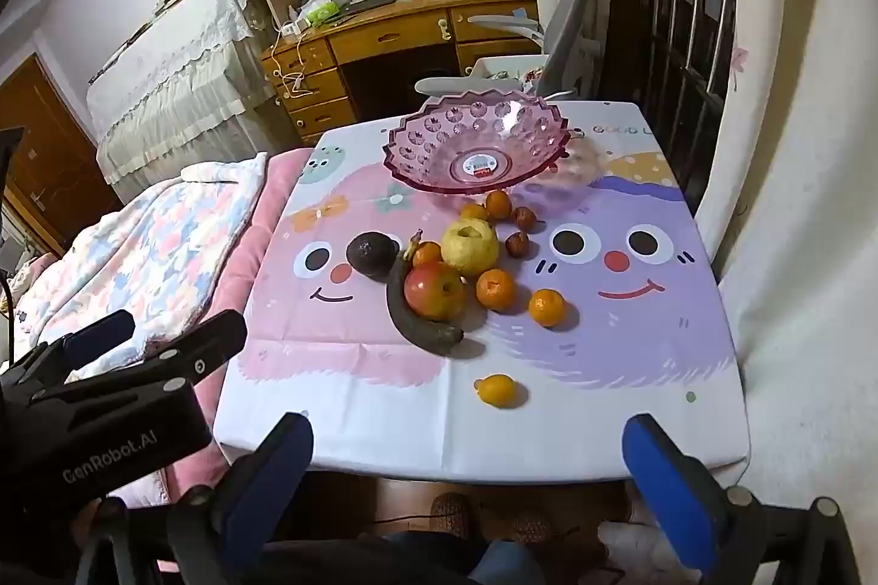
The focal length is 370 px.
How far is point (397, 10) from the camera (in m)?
1.04
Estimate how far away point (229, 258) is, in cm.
76.2
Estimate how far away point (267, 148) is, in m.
1.48
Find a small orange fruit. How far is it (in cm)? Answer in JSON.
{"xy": [497, 389], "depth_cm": 36.3}
